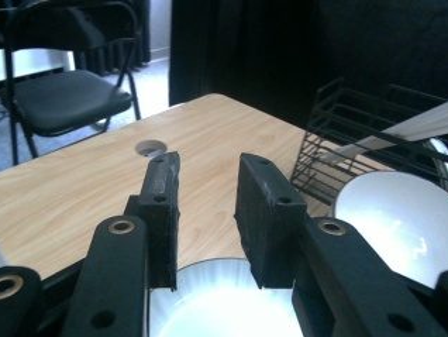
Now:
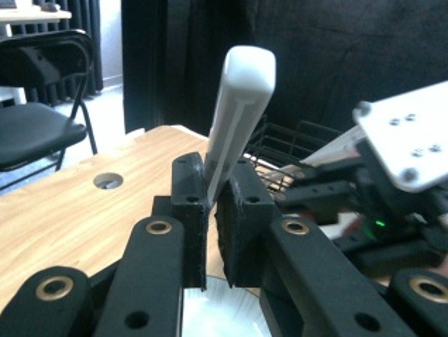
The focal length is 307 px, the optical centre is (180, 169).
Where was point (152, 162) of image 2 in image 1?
[199, 132]
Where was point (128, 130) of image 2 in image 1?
[173, 101]
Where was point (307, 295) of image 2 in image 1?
on the gripper
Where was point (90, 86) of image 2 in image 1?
[138, 57]
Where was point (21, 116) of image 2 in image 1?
[69, 82]
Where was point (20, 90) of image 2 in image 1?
[69, 58]
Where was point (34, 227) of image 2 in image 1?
[71, 192]
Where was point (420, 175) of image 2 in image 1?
out of view
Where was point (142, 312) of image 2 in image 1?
on the gripper
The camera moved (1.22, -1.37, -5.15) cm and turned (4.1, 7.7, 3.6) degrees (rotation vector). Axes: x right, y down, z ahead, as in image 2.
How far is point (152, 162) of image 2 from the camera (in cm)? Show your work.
In image 1: (199, 132)
Lens distortion: small
With the camera's turn undone = (199, 132) rotated by (-4.1, -7.7, -3.6) degrees = (156, 154)
Disparity in y = 154 - 162 = -8 px, too small to triangulate
Depth ≈ 58.2 cm
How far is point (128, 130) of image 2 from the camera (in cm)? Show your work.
In image 1: (173, 101)
Lens distortion: small
With the camera's turn undone = (173, 101) rotated by (-4.1, -7.7, -3.6) degrees = (128, 125)
Disparity in y = 125 - 130 = -5 px, too small to triangulate
Depth ≈ 165.6 cm
